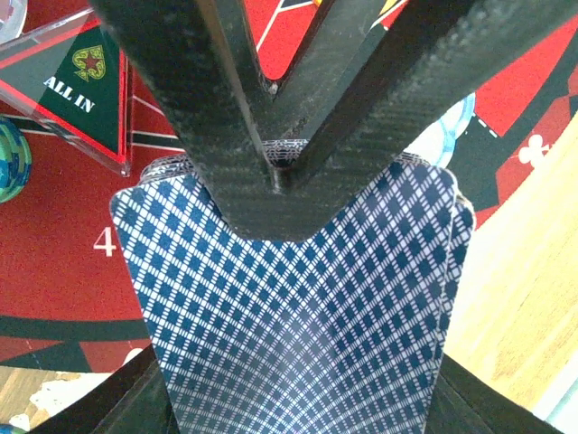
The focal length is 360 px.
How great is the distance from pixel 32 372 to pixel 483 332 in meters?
0.225

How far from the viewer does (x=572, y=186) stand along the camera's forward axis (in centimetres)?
17.9

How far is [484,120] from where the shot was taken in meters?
0.164

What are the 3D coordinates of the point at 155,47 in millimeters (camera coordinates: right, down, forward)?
(-13, -17, 35)

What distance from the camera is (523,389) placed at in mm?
200

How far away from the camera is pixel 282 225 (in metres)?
0.061

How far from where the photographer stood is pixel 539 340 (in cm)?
19.5

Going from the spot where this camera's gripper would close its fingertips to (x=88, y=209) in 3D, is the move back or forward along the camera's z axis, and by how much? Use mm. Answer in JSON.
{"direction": "forward", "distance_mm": 55}

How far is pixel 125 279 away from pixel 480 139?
17.6cm

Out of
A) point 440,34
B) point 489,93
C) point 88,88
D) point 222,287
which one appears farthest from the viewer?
point 489,93

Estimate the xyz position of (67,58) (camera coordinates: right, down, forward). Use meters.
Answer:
(-0.085, -0.062, 0.135)

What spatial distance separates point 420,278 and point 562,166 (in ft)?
0.548

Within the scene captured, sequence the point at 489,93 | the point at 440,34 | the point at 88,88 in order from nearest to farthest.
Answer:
the point at 440,34 → the point at 88,88 → the point at 489,93

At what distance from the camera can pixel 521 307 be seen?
189mm

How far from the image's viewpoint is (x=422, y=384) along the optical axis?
0.225ft

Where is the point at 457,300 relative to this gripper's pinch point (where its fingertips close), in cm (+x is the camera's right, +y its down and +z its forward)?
(8.8, 0.7, 8.8)

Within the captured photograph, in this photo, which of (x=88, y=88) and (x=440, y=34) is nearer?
(x=440, y=34)

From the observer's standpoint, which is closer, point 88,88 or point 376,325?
point 376,325

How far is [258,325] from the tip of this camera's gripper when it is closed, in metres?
0.029

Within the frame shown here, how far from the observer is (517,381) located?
0.651 ft

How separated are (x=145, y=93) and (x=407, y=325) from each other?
0.133m

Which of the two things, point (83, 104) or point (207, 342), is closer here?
point (207, 342)

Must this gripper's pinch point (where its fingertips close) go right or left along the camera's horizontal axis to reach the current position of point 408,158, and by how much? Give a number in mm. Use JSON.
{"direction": "right", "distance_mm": 20}

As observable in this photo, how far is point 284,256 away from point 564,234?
188mm

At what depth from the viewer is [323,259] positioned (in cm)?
6.4

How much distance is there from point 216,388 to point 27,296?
0.417 feet

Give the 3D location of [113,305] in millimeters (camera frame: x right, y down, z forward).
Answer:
(-79, 38, 159)
